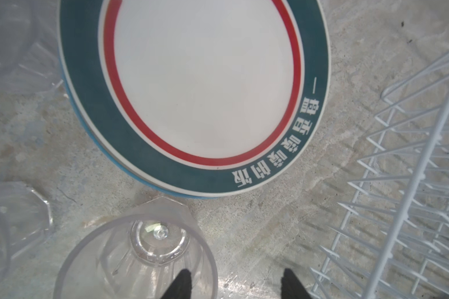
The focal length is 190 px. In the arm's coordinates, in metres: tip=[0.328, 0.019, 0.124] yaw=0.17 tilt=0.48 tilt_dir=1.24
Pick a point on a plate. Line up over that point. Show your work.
Plate: pixel (198, 74)
Spot straight below the gripper: (208, 215)
Offset right in the picture ~ -0.011 m
Offset up in the picture ~ 0.121 m
Picture right, in the arm's axes = (cos(yaw), sin(yaw)) = (cos(0.17), sin(0.17)) = (0.986, 0.169)
Picture up, in the arm's axes = (-sin(yaw), cos(yaw)) = (-0.169, 0.986)
Move = offset right * picture right + offset up * picture up = -0.011 * (0.986, 0.169) + 0.121 * (-0.169, 0.986) = (-0.031, 0.117) m
New position = tip + move = (0.328, 0.019) + (-0.031, 0.117) = (0.297, 0.136) m
Length of the move = sqrt((-0.031)**2 + 0.117**2) = 0.121 m
Lined up already (within 0.02 m)? 0.121 >= 0.02, so no
